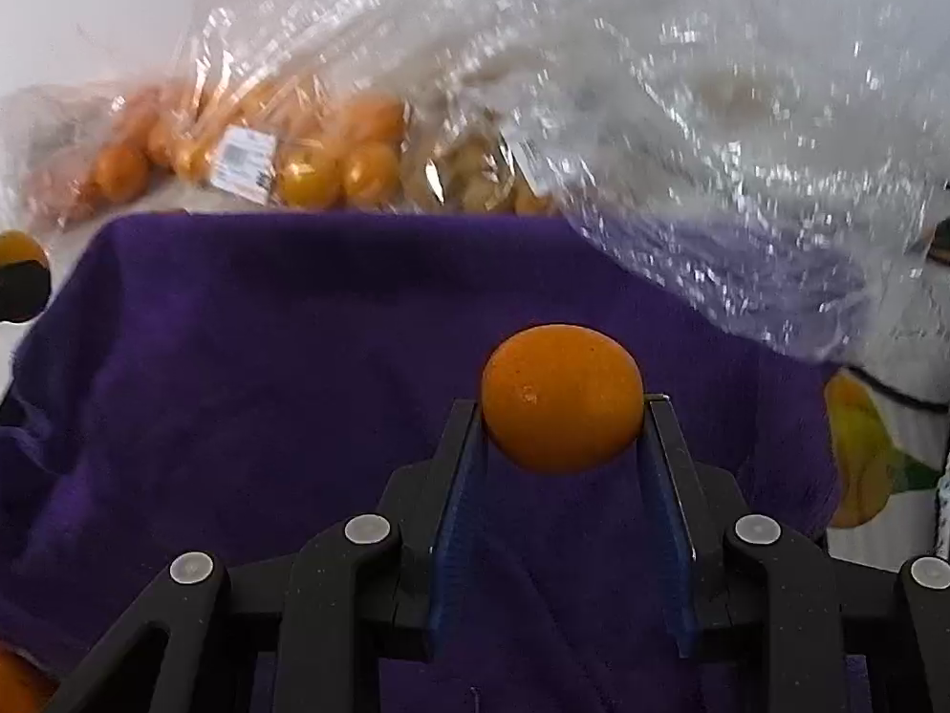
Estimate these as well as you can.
### If the two objects were actually the same size, which would look smaller in the image, the larger yellow-orange fruit seen at (563, 396) or the smaller orange seen at (372, 167)?
the smaller orange

### If a robot misplaced the larger yellow-orange fruit seen at (563, 396) onto the smaller orange seen at (372, 167)'s location, which direction in the image fixes it, right or left?
right

### If your gaze crosses the photo side to side and lands on the smaller orange seen at (372, 167) later than the larger yellow-orange fruit seen at (563, 396), which edge is it heading toward, left or right?
left

### Treating the picture as a map oriented with south at the top, which is further south: the larger yellow-orange fruit seen at (563, 396) or the smaller orange seen at (372, 167)?
the smaller orange

### Suppose the gripper picks items starting from the bottom of the frame and working up. Which of the larger yellow-orange fruit seen at (563, 396) or the smaller orange seen at (372, 167) does it pick first?
the larger yellow-orange fruit

